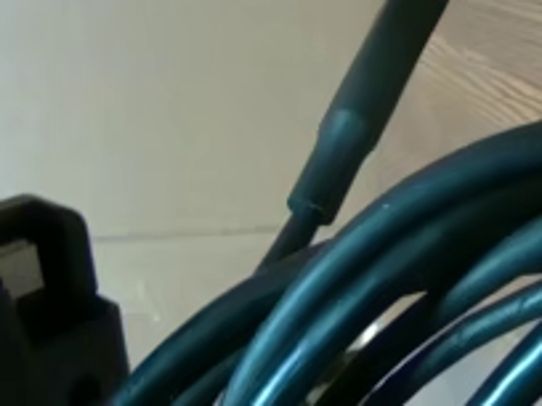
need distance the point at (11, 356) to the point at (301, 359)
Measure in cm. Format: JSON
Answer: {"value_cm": 5.4}
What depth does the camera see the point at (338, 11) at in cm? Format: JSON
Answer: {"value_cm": 86.4}
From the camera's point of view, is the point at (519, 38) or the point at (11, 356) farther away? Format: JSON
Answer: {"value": "point at (519, 38)"}
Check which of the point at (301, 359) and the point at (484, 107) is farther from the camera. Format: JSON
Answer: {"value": "point at (484, 107)"}
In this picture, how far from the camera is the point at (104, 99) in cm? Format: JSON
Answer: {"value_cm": 85.5}
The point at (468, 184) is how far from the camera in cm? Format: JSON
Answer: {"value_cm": 8.3}
